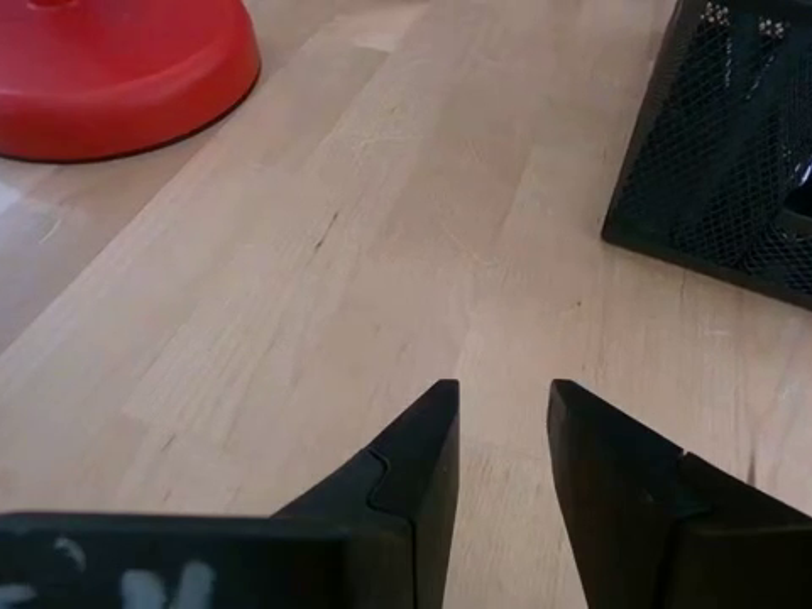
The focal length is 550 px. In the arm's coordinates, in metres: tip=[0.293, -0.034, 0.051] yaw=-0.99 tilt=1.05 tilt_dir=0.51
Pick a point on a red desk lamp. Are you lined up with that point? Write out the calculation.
Red desk lamp: at (66, 82)
Where the gripper would land, going straight down: (448, 514)
Error right in the picture ≈ -0.162 m
Error up in the picture ≈ 0.160 m
Picture right, in the arm's axes = (cos(yaw), sin(yaw)) = (cos(-0.99), sin(-0.99)) = (0.549, -0.836)
Picture up, in the arm's axes = (-sin(yaw), cos(yaw)) = (0.836, 0.549)
Move = error right × picture right + error up × picture up = -0.162 × (0.549, -0.836) + 0.160 × (0.836, 0.549) = (0.045, 0.223) m
Target = tip + move = (0.293, -0.034) + (0.045, 0.223) = (0.338, 0.189) m
Distance to move = √(0.045² + 0.223²) = 0.227 m
Lined up (within 0.02 m)? 0.227 ≥ 0.02, so no
